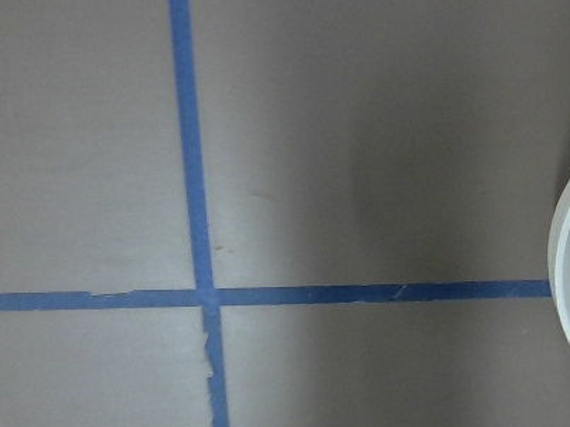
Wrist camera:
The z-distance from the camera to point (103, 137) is 344 mm.
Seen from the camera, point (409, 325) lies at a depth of 348 mm.
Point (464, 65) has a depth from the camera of 319 mm.
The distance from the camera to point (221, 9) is 326 mm.
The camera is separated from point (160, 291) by 358 mm.
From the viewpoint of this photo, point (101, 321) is 364 mm away.
